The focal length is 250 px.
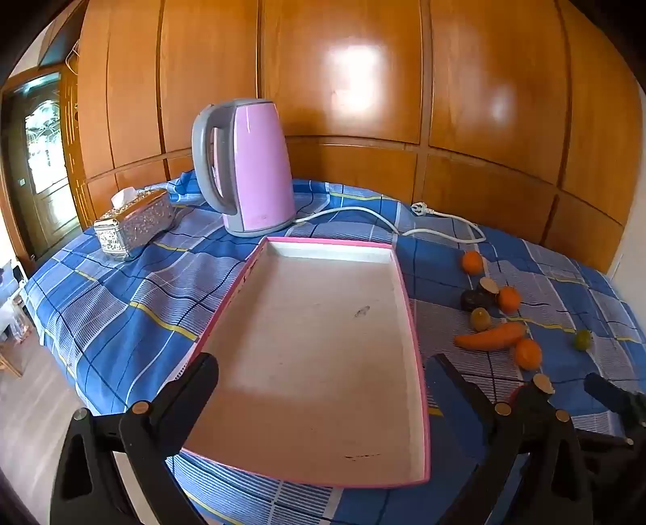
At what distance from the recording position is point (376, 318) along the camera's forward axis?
261 mm

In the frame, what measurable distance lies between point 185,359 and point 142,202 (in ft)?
1.248

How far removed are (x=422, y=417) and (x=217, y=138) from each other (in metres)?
0.433

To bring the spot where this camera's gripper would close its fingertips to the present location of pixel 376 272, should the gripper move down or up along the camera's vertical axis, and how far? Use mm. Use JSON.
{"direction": "up", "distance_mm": 46}

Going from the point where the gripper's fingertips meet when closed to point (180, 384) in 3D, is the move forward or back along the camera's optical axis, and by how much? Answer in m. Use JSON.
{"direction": "back", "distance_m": 0.055}

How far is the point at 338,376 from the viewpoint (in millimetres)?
204

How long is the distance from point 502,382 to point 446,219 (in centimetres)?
37.0

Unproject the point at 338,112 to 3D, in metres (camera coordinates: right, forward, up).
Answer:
(0.039, 0.450, 0.370)

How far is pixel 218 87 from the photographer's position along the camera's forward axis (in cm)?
45.5

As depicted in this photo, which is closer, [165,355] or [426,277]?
[165,355]

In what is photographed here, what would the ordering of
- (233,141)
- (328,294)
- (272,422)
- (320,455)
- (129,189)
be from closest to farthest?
(320,455)
(272,422)
(328,294)
(233,141)
(129,189)

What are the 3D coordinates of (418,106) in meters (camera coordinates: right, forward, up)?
(0.204, 0.396, 0.368)

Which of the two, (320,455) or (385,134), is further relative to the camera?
(385,134)

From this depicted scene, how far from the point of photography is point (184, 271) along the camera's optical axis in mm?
340

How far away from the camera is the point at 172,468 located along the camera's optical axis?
0.127 meters

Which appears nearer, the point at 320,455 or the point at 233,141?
the point at 320,455

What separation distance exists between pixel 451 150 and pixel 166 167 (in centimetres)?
82.0

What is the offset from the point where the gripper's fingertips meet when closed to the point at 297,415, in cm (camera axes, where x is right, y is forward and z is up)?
(-1.8, 4.2, -7.0)

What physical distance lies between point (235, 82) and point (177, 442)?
0.691 m

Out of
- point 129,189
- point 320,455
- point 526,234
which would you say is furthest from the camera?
point 526,234

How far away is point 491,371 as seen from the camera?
19.9 centimetres

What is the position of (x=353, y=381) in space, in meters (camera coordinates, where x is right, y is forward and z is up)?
(0.028, 0.199, -0.085)

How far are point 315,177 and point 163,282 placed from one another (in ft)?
1.346

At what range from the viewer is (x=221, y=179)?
353 mm

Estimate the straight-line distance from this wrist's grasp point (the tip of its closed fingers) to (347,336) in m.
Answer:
0.115

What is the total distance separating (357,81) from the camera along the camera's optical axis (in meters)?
0.396

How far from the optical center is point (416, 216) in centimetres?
50.6
